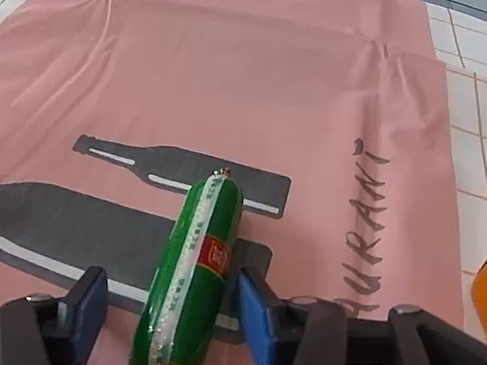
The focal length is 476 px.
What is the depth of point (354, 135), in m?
0.23
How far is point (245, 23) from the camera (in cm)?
30.0
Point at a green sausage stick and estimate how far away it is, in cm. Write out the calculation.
Position in the image: (190, 285)
Opposite edges: (156, 268), (223, 291)
Size in pixels = √((223 - 156)² + (291 - 268)²) = 71 px
Physical size ≈ 2.1 cm
Distance from the camera = focal length × physical size / size in pixels = 476 × 2.1 / 71 = 14.1 cm
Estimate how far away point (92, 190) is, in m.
0.20
